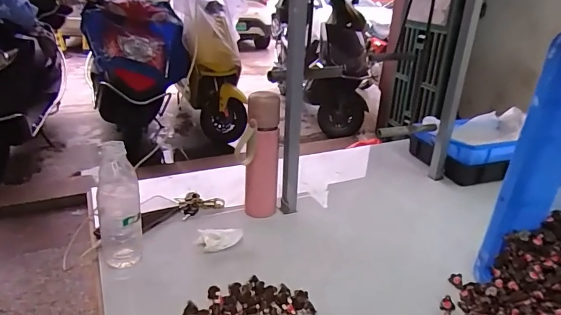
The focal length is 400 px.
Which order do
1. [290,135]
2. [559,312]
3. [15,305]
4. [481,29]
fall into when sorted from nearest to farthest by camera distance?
[559,312]
[290,135]
[15,305]
[481,29]

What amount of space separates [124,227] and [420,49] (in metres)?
2.31

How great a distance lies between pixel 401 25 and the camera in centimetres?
248.5

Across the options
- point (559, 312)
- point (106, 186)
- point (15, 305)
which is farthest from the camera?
point (15, 305)

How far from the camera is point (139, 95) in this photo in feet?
8.48

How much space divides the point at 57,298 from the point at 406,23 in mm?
2293

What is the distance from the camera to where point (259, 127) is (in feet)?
2.52

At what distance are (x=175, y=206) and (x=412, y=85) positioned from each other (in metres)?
2.11

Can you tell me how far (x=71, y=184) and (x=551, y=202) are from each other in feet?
8.07

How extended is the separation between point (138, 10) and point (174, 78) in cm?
47.9

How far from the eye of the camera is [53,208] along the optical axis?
206.2 cm

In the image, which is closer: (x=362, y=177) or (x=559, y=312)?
(x=559, y=312)

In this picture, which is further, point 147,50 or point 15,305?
point 147,50

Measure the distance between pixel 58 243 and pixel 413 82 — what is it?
219.4 cm

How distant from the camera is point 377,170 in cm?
107.2

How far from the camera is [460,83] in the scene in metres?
2.69

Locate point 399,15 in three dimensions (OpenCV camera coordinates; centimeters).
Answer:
(73.2, -87.8, 247.5)

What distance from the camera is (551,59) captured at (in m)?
0.55

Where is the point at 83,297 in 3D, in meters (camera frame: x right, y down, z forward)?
(-0.771, 0.550, 1.570)

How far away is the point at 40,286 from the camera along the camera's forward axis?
1635 mm

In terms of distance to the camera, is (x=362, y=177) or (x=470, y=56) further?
(x=470, y=56)

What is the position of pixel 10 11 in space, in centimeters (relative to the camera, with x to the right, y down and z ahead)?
(-144.1, -78.1, 214.1)

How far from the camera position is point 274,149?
79.2cm
